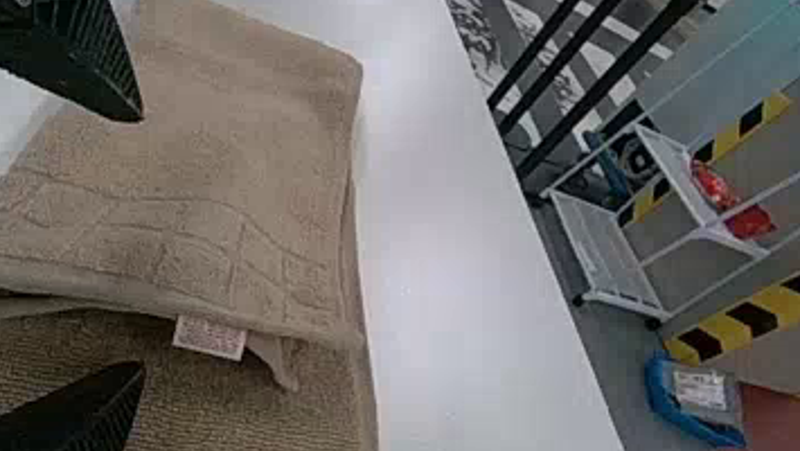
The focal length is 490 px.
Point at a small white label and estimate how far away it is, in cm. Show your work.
Location: (208, 337)
Opposite edges: (177, 329), (244, 346)
Size in the image = sqrt((244 - 177)**2 + (346 - 329)**2) = 69 px
Real size ~ 2.8 cm
Depth = focal length * real size / size in the image = 490 * 2.8 / 69 = 19.9 cm
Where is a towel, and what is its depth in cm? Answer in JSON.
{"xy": [167, 217], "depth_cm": 22.5}
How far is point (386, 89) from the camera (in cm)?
44.8
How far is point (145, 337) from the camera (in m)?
0.21
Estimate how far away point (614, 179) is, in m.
2.29
